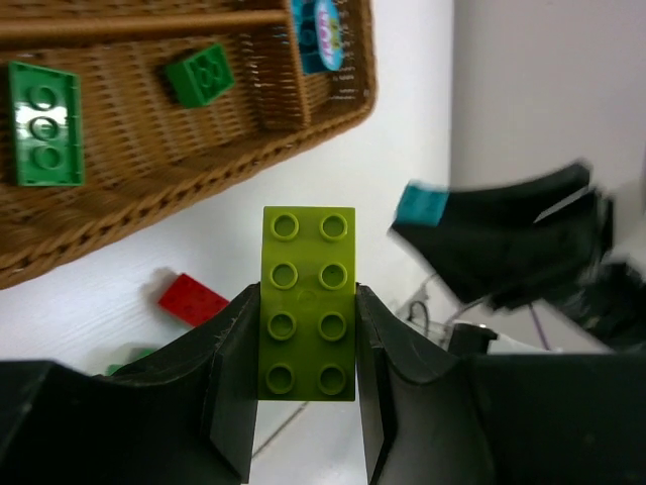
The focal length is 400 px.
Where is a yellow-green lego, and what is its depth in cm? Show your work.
Position in the image: (308, 303)
Edge pixels: (306, 400), (308, 207)
Span in pixels = √((308 − 306)² + (400 − 207)²) = 193 px
Actual span ≈ 6.3 cm
Distance from the camera = focal length × actual span / span in pixels = 400 × 6.3 / 193 = 13.1 cm
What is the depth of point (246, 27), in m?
0.302
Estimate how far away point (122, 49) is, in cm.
25.9
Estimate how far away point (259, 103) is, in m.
0.359
